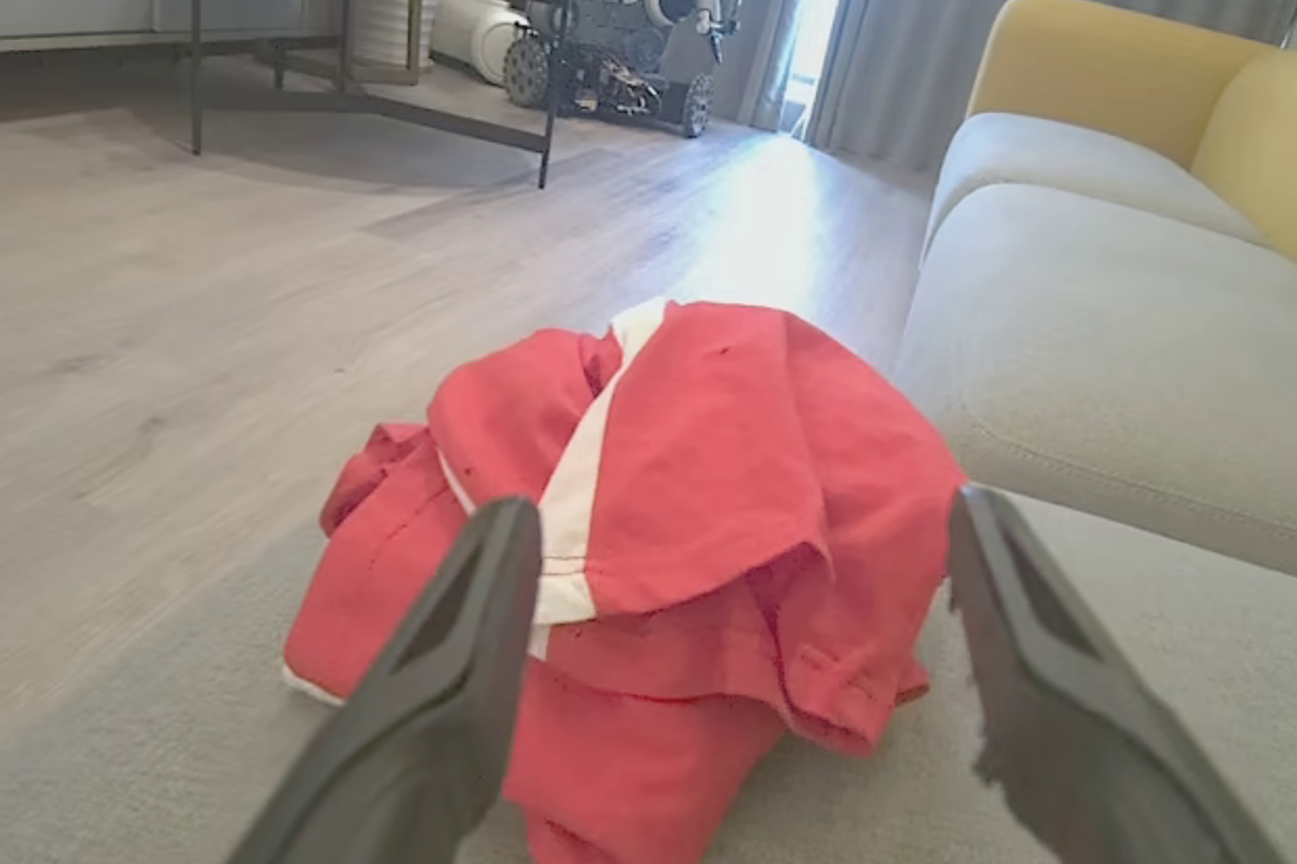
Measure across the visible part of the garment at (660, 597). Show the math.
True size ≈ 15.6 cm
Edges: (438, 388), (812, 741)
Size in the image = sqrt((812 - 438)^2 + (741 - 388)^2) = 514 px
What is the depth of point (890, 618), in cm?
28.5
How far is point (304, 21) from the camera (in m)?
2.673
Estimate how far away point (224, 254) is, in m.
1.584
